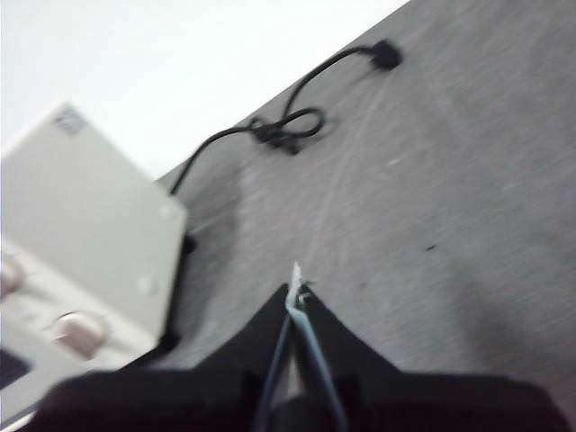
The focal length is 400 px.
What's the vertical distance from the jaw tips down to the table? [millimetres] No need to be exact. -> about 118 millimetres
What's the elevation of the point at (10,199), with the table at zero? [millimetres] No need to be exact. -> about 178 millimetres
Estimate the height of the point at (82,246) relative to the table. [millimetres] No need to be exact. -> about 120 millimetres
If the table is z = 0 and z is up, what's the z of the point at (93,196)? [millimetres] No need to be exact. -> about 132 millimetres
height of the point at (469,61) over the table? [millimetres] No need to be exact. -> about 0 millimetres
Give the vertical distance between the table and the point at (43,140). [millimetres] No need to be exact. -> about 189 millimetres
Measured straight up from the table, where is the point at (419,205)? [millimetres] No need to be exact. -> about 0 millimetres
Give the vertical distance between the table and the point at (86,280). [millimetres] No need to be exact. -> about 106 millimetres
